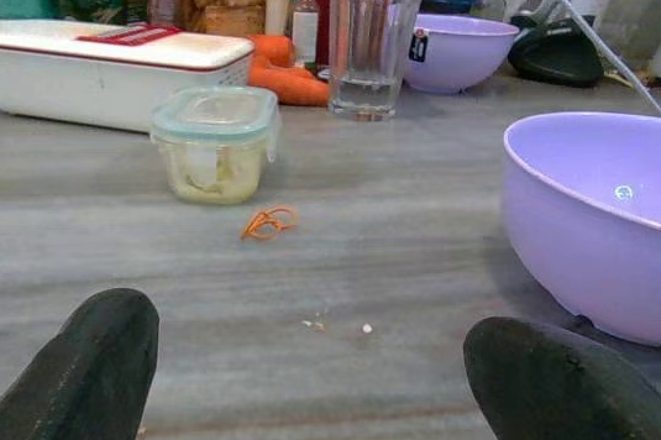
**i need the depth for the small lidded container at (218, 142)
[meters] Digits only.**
0.261

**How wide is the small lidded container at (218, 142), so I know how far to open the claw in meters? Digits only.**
0.066

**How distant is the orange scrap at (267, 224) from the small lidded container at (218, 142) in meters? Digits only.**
0.050

